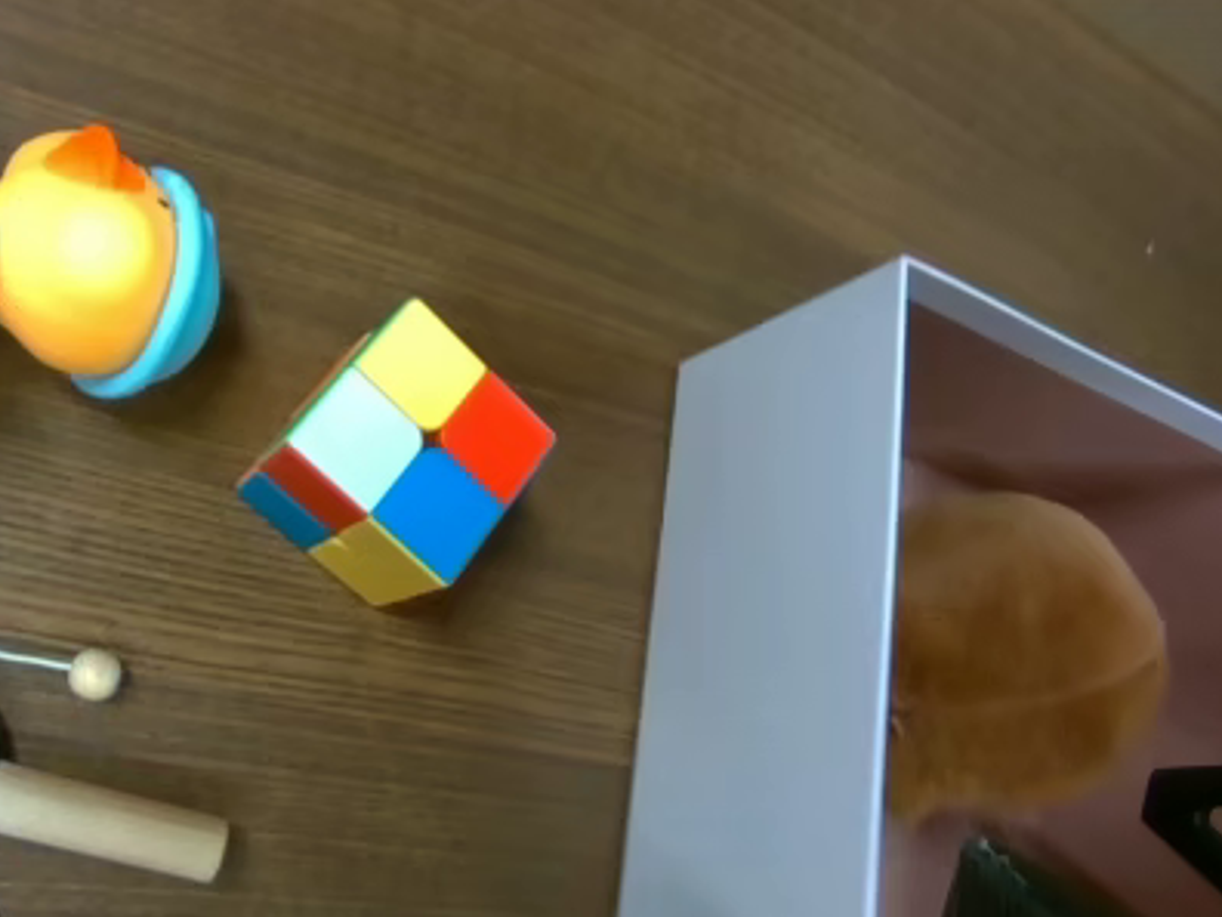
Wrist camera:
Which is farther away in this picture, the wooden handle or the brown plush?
The brown plush.

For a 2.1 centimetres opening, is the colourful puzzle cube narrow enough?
No.

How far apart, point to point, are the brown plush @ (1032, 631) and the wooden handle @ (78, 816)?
~26.1 centimetres.

